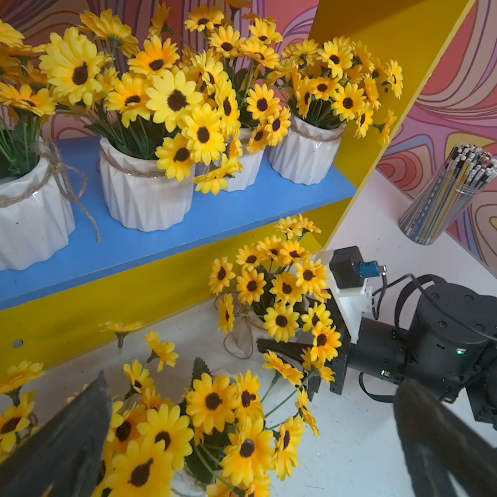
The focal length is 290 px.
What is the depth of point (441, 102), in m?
0.691
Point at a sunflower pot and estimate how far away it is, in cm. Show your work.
Position in the image: (149, 201)
Endpoints: (101, 176), (185, 213)
Size in the image = sqrt((185 - 101)^2 + (213 - 176)^2) = 92 px
True size ≈ 8.5 cm
Depth = focal length * true size / size in the image = 290 * 8.5 / 92 = 26.8 cm
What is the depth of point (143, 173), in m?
0.256
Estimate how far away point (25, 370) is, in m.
0.212
